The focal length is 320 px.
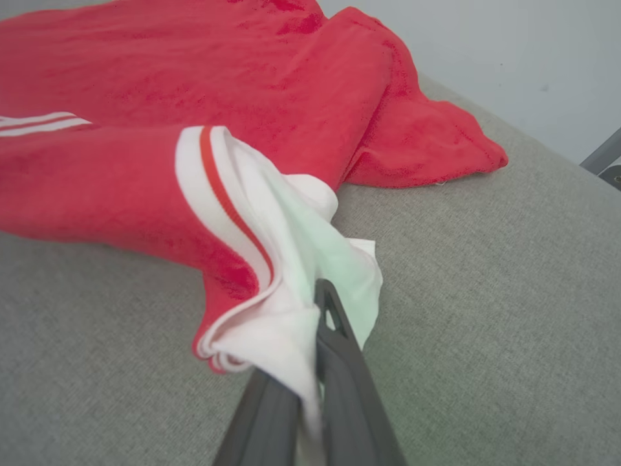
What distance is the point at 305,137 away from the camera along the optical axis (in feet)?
0.658

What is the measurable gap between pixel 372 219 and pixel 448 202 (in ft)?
0.193

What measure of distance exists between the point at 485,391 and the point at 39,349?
234mm

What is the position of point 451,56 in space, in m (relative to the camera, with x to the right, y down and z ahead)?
(0.201, -0.252, 0.452)

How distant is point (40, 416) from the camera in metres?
0.147

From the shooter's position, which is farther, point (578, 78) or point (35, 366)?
point (578, 78)

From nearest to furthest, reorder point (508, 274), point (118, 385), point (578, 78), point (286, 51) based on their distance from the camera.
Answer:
point (118, 385) < point (508, 274) < point (286, 51) < point (578, 78)

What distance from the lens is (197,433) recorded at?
0.149 metres

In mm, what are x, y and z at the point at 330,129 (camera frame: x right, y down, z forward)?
(13, -65, 200)

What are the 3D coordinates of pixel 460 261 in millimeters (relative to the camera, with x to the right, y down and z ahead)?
(94, 18, 201)

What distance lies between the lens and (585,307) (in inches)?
7.87

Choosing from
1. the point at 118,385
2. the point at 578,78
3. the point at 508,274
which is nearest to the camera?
the point at 118,385

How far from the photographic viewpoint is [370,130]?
0.719 feet

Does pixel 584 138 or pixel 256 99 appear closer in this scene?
pixel 256 99

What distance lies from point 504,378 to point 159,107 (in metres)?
0.264

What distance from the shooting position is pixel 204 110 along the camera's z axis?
211mm

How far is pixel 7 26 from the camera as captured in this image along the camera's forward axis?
22.3cm

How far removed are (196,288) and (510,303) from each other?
0.185m

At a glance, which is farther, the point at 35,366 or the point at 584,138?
the point at 584,138

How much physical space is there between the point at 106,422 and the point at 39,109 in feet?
0.615

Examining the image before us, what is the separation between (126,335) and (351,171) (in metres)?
0.161

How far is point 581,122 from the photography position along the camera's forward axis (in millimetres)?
408

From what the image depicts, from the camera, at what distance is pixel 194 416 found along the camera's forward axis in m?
0.151
